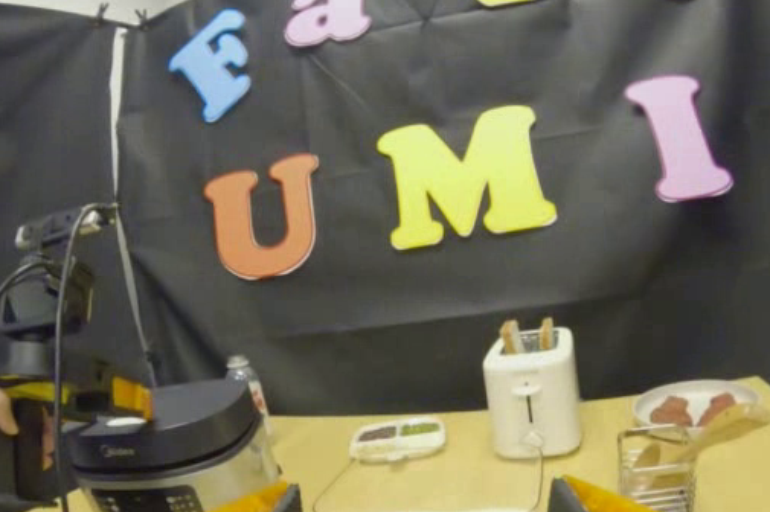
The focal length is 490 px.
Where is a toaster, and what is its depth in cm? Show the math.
Position in the image: (532, 393)
Opposite edges: (487, 398), (578, 389)
Size in pixels = sqrt((578 - 487)^2 + (398 - 389)^2) = 91 px
Physical size ≈ 12.7 cm
Distance from the camera = focal length * physical size / size in pixels = 490 * 12.7 / 91 = 68.4 cm
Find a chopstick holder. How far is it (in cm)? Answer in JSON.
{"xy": [657, 473], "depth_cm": 39.7}
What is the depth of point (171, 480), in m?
0.427
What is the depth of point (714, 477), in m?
0.469
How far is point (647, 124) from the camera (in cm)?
87.3
